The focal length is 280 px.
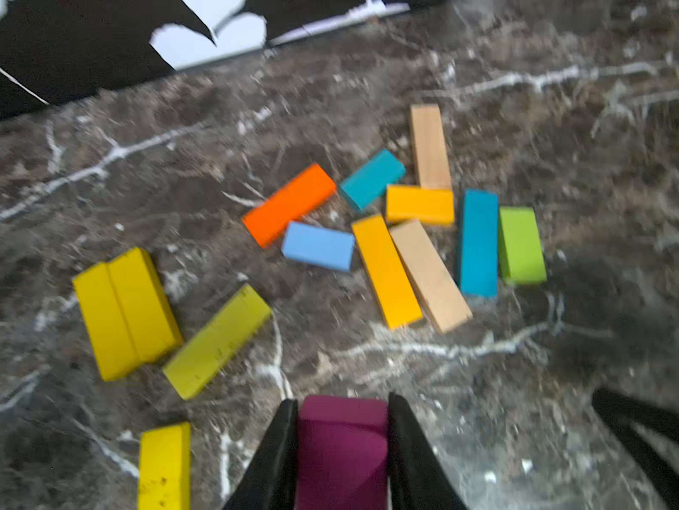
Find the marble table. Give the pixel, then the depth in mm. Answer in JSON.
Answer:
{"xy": [509, 398], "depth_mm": 227}

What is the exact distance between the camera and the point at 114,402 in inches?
9.08

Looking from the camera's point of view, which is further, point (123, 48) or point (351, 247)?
point (123, 48)

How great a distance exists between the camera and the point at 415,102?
0.32 metres

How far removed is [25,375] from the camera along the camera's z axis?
0.778 feet

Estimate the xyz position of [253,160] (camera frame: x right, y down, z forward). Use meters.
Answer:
(-0.091, -0.093, 0.297)

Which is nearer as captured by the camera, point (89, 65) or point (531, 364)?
point (531, 364)

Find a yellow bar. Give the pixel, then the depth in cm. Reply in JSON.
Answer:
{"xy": [165, 463], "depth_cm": 20.6}

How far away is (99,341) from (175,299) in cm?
6.0

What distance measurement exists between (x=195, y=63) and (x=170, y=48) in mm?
30

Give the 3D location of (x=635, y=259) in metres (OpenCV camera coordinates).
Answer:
(0.265, 0.003, 0.258)

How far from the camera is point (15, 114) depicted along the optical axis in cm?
35.0

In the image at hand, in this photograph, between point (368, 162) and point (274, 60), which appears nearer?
point (368, 162)

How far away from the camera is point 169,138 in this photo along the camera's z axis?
307mm

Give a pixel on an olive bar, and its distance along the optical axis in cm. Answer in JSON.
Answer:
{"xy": [218, 339], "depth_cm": 23.0}

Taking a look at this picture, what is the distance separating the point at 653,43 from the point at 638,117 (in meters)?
0.11

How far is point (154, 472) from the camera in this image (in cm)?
20.4

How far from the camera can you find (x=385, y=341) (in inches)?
9.50

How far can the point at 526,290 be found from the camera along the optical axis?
252 millimetres

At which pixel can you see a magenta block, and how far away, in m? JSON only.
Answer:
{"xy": [341, 446], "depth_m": 0.083}

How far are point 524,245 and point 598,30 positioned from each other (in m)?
0.31
